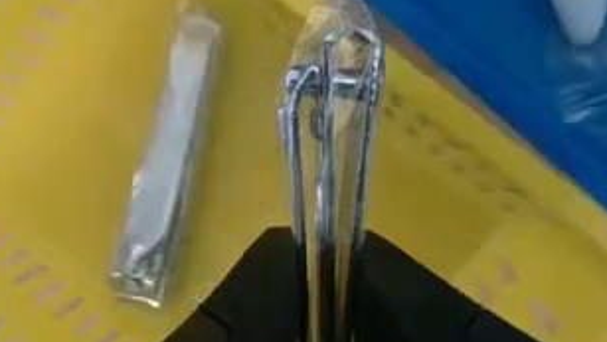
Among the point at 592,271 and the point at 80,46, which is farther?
the point at 80,46

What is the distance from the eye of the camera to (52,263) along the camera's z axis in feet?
0.575

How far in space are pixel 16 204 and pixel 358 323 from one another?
127mm

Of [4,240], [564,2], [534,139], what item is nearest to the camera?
[534,139]

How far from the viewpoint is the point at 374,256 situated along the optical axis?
0.308 feet

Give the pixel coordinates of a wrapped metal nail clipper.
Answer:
[329, 147]

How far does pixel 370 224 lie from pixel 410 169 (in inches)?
0.69

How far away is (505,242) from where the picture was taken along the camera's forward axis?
161 millimetres

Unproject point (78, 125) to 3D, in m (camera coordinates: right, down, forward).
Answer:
(-0.063, -0.013, 0.176)

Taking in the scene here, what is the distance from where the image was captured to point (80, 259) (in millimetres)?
178

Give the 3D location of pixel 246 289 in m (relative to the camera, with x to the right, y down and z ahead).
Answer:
(-0.007, 0.015, 0.082)

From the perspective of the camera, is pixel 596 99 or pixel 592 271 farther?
pixel 596 99

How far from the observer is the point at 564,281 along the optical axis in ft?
0.432

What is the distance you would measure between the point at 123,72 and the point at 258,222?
0.055 m

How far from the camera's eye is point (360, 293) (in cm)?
8.8

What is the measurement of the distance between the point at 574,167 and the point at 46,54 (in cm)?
13.1

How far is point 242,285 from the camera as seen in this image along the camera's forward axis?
84 mm

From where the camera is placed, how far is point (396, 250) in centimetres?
9.8
